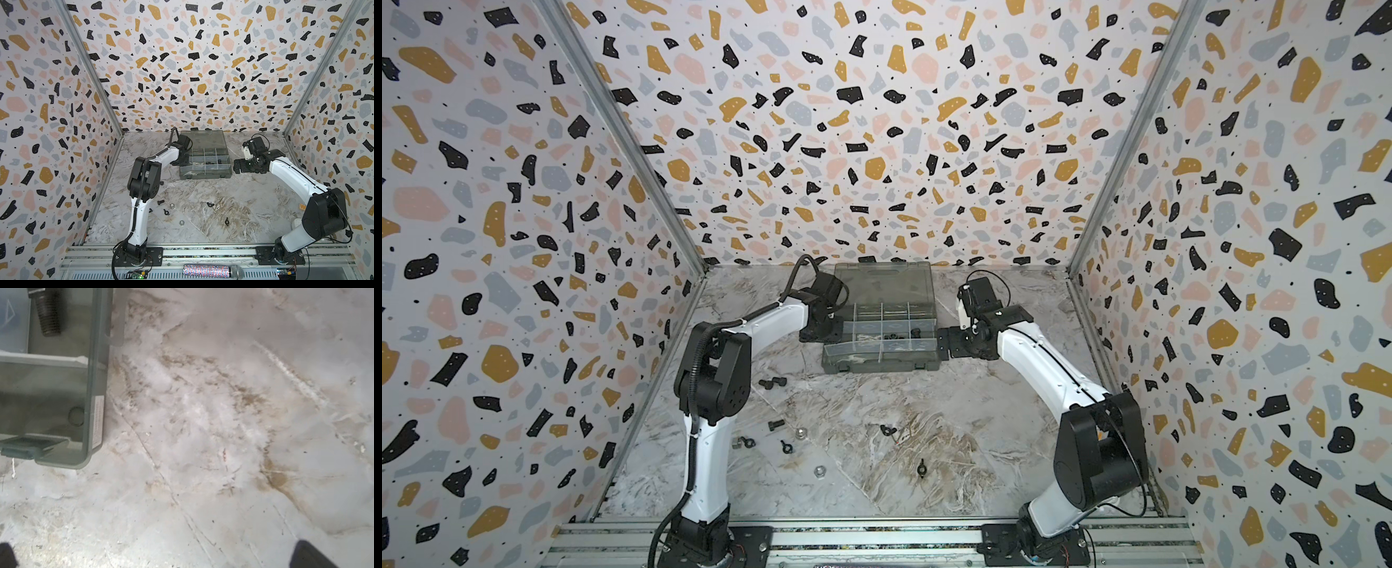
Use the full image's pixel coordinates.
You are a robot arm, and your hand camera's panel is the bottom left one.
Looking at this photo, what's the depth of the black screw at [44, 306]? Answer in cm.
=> I'd estimate 20.0 cm.
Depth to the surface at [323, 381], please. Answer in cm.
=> Close to 22.2 cm.
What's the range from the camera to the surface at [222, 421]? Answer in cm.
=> Looks like 22.6 cm.
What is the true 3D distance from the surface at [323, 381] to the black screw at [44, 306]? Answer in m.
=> approx 0.219 m
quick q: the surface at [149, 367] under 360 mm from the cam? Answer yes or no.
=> yes
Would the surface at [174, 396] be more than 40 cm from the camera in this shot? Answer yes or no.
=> no
